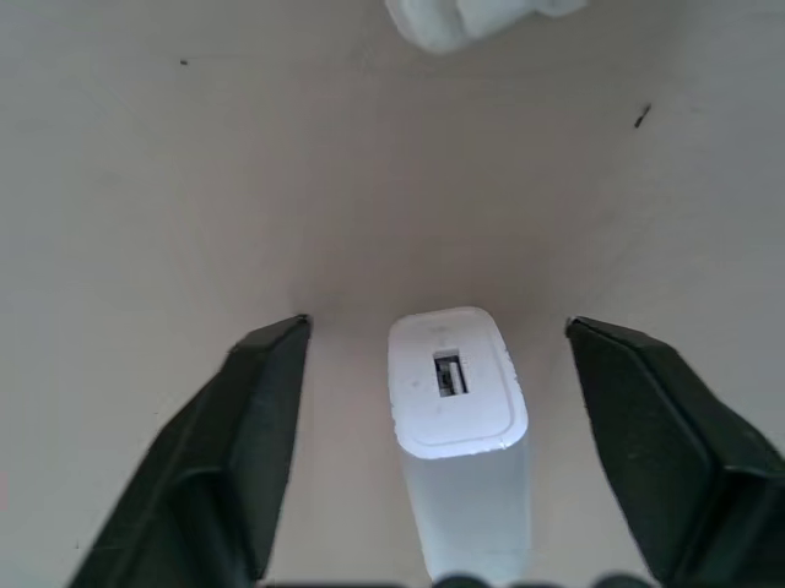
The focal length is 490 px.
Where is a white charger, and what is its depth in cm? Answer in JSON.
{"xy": [456, 397], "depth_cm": 8.9}
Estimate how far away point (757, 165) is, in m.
0.093
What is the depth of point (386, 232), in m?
0.097
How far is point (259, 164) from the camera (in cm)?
8.7
